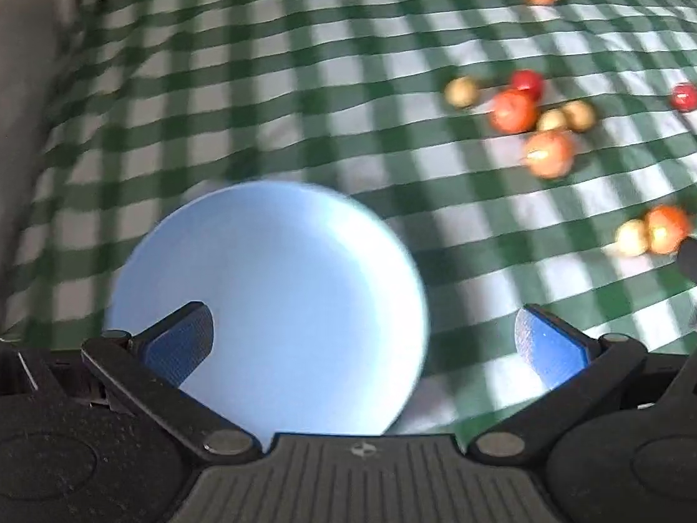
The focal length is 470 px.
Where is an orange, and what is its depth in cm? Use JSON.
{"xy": [551, 148], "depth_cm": 33.1}
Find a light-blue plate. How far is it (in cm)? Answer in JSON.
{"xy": [312, 292], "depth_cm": 29.3}
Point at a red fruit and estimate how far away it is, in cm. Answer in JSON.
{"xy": [527, 81], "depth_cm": 37.9}
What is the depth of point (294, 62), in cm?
41.6
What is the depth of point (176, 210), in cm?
29.8
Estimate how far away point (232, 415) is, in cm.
24.6
